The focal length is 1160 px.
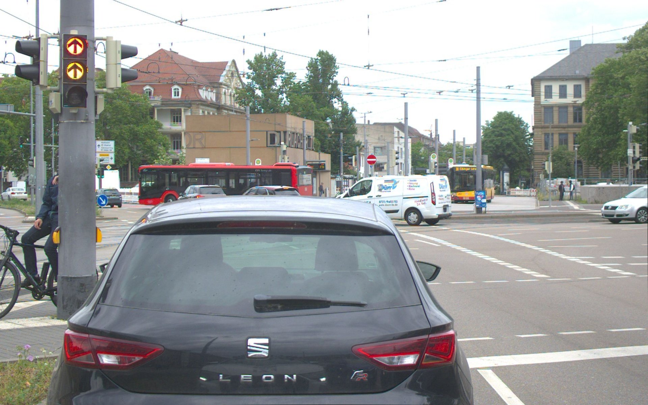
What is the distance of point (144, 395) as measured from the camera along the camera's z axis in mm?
4157

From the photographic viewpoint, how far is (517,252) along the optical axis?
27.1 meters

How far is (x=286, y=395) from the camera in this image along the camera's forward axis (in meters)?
4.16

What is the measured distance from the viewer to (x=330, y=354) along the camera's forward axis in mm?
4151

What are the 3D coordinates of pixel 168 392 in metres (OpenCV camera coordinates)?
(-0.56, 0.70, 4.21)

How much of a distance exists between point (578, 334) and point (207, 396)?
8604 millimetres

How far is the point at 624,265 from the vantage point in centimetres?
2371

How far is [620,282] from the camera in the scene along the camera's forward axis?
19.7 meters

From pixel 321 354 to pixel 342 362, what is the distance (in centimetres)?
8

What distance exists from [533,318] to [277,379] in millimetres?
10156

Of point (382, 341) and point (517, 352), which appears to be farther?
point (517, 352)

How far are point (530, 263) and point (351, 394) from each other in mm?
20022

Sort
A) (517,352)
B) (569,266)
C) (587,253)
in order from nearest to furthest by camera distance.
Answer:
(517,352) < (569,266) < (587,253)

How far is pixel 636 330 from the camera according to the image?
12.8 metres

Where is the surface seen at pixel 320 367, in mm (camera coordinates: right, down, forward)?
(-4, 608, 4191)

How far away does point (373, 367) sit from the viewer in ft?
13.9

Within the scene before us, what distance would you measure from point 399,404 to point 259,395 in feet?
1.74

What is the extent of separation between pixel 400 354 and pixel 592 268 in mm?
19356

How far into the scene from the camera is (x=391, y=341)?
4289 millimetres

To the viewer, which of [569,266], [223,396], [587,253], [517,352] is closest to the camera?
[223,396]

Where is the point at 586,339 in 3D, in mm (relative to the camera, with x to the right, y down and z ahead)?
(2740, 1450, 11980)

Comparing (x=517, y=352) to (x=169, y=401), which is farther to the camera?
(x=517, y=352)
